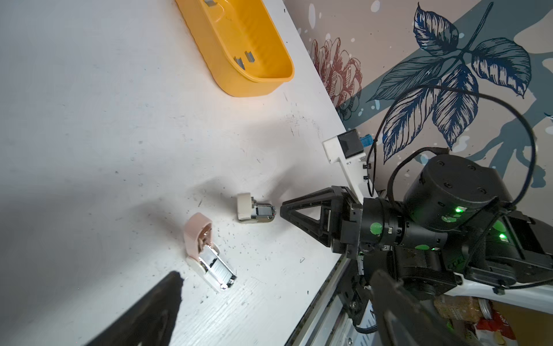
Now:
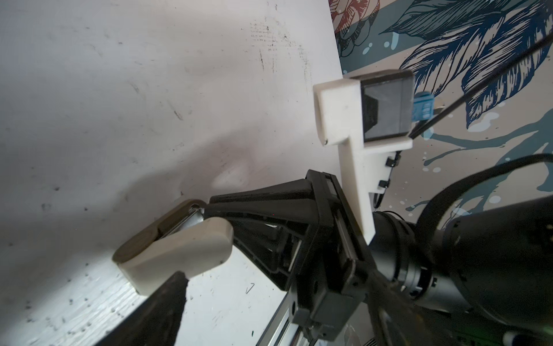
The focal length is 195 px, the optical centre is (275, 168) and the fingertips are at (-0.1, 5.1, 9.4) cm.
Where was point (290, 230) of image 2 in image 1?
[324, 206]
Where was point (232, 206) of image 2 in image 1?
[294, 203]
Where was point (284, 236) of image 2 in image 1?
[322, 211]
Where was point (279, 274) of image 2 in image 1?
[323, 235]
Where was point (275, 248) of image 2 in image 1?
[319, 222]
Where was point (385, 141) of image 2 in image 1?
[354, 156]
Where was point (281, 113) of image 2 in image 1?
[310, 156]
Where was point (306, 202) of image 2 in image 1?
[330, 193]
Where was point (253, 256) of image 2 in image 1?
[308, 229]
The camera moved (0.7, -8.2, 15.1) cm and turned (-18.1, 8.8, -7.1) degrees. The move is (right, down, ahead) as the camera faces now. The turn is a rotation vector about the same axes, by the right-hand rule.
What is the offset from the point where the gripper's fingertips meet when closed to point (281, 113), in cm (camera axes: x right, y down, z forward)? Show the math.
Same point in image 1: (310, 156)
Lens distortion: small, but non-square pixels can throw off triangulation
Depth ≈ 25.7 cm
Right of the camera ≈ 0.8 cm
Down from the camera ≈ -6.8 cm
Offset = (right, down, depth) − fingertips = (0.8, -6.8, 25.7) − (-0.1, 5.1, 9.4) = (0.9, -11.9, 16.3) cm
Is that point where the fingertips would close? no
